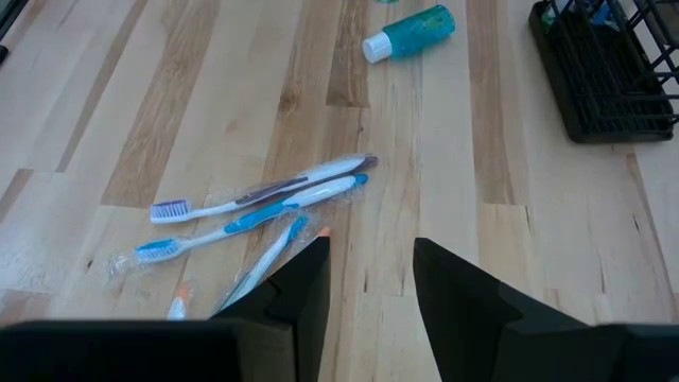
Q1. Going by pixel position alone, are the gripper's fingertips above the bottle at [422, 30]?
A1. no

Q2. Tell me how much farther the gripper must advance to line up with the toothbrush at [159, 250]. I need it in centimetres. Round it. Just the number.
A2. 13

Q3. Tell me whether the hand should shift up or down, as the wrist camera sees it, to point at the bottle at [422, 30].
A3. up

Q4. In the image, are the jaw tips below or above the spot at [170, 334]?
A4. above

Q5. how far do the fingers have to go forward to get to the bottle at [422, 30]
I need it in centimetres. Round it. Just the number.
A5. 26

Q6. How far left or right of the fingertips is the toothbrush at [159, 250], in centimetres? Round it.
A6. 14 to the left

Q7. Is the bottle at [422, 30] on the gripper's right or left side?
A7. right

